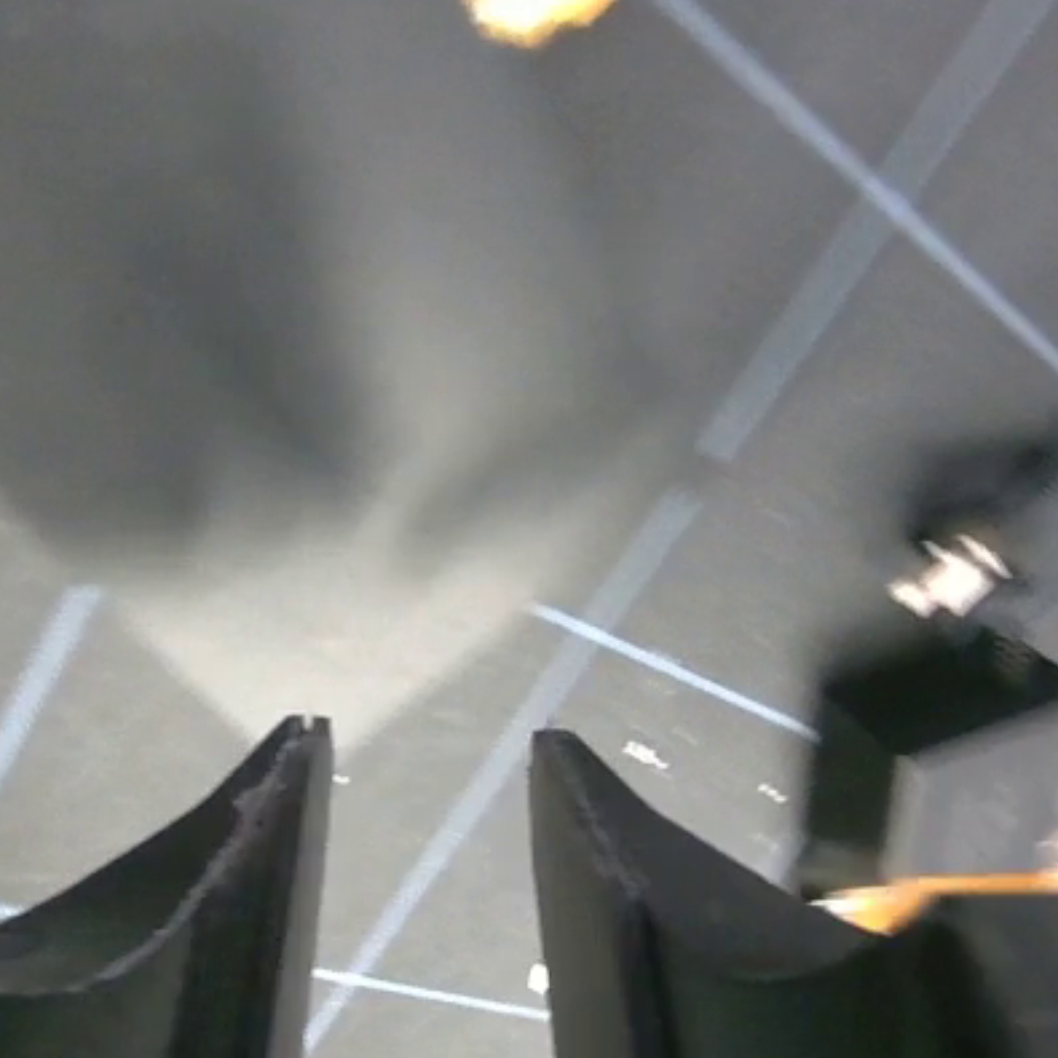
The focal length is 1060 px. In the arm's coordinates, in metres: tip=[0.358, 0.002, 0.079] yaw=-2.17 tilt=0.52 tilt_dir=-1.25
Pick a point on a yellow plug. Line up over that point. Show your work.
Yellow plug: at (520, 4)
Going straight down, the gripper lands at: (317, 555)
Gap right in the image: about 0.031 m
Gap up in the image: about 0.094 m
Image right, in the arm's axes = (cos(yaw), sin(yaw)) = (cos(-2.17), sin(-2.17)) = (-0.564, -0.826)
Image up, in the arm's axes = (-sin(yaw), cos(yaw)) = (0.826, -0.564)
Move = gap right * image right + gap up * image up = 0.031 * (-0.564, -0.826) + 0.094 * (0.826, -0.564) = (0.060, -0.079) m
New position = tip + move = (0.358, 0.002) + (0.060, -0.079) = (0.418, -0.077) m
Length of the move = sqrt(0.060^2 + (-0.079)^2) = 0.099 m
Lined up to begin with (within 0.02 m)? 0.099 >= 0.02, so no
